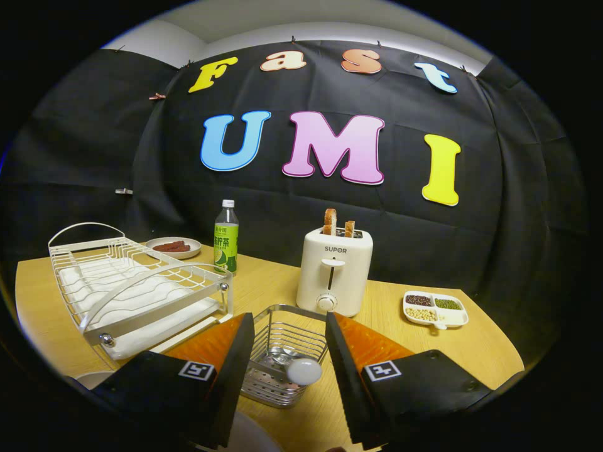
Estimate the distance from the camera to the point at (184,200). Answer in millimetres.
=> 800
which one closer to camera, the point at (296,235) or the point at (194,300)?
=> point at (194,300)
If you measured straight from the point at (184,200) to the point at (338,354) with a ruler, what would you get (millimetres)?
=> 917
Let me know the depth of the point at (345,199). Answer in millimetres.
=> 682
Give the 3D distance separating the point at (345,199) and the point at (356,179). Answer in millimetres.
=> 89
